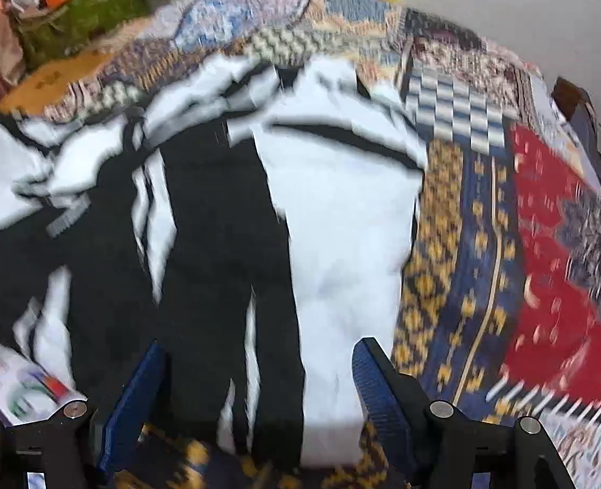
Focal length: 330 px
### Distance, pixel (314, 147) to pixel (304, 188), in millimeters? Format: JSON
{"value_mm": 29}

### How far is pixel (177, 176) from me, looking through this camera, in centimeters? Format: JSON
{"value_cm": 16.9}

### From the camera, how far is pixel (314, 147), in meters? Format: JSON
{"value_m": 0.177}

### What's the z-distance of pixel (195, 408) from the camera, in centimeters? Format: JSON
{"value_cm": 11.3}

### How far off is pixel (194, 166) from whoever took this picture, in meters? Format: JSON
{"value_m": 0.172}

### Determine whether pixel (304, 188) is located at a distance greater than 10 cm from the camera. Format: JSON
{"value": true}

